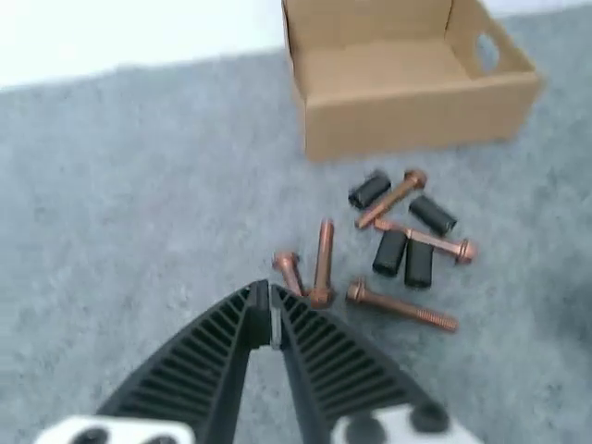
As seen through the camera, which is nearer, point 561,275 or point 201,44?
point 561,275

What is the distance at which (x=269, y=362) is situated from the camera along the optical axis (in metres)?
0.271

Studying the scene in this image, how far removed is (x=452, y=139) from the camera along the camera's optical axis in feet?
1.191

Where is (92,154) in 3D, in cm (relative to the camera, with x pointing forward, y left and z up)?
(39.0, 18.8, 6.3)

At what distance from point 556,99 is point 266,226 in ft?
1.039

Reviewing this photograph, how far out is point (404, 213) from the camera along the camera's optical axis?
1.107 feet

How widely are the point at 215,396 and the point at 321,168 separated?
0.300 meters

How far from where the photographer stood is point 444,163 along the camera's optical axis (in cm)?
36.8

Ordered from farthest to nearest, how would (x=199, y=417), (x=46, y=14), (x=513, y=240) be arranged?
(x=46, y=14)
(x=513, y=240)
(x=199, y=417)

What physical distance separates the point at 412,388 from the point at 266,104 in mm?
380

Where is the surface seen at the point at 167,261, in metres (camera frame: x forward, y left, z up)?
(0.318, 0.096, -0.030)

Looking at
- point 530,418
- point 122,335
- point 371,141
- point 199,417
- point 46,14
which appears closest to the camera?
point 199,417

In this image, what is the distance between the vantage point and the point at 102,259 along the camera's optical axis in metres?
0.321

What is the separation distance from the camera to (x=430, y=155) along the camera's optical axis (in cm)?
37.3

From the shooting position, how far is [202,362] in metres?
0.095

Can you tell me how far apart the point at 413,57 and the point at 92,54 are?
349mm

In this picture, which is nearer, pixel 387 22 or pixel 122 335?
pixel 122 335

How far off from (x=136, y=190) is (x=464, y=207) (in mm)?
276

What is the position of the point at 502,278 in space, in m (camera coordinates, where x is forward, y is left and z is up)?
(0.300, -0.149, -0.041)

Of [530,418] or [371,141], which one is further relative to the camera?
[371,141]

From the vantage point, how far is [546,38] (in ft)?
1.568

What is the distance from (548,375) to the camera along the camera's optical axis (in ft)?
0.856

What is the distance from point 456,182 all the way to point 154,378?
321 millimetres
